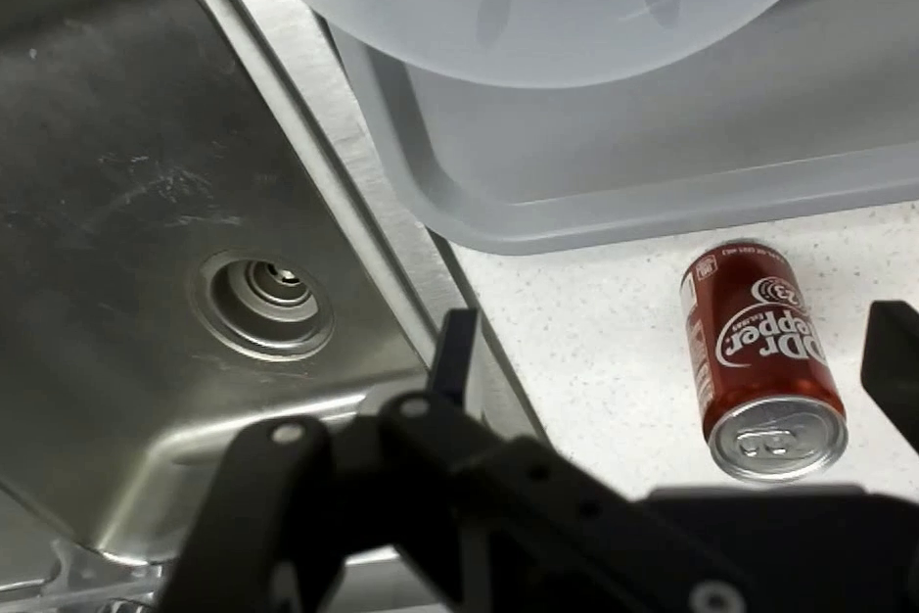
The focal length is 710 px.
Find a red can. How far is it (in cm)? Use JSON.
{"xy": [769, 400], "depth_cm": 27.7}
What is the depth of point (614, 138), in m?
0.324
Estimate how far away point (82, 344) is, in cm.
59.2
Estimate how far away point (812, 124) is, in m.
0.315
